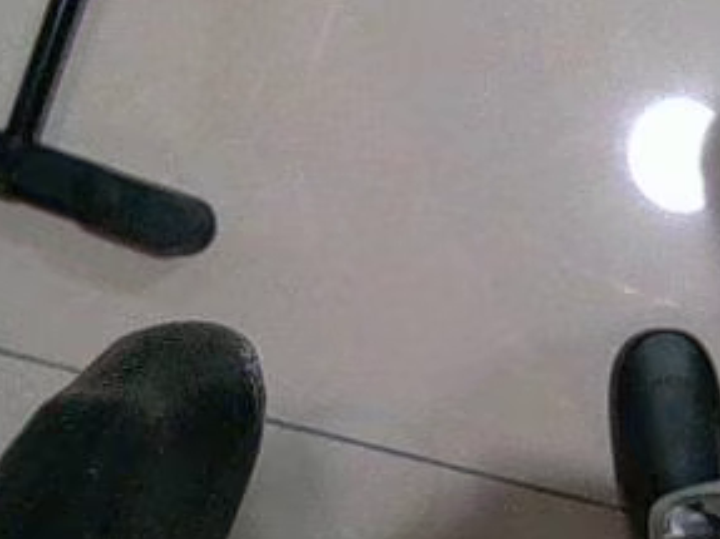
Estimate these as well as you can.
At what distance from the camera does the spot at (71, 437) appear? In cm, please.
Roughly 7.4 centimeters

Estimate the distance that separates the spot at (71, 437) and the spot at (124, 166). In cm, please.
Roughly 62.3 centimeters

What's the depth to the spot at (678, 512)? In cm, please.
Roughly 33.0 centimeters

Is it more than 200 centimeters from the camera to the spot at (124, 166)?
No

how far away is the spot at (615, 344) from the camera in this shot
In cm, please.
Roughly 64.0 centimeters

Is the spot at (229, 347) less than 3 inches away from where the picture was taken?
No

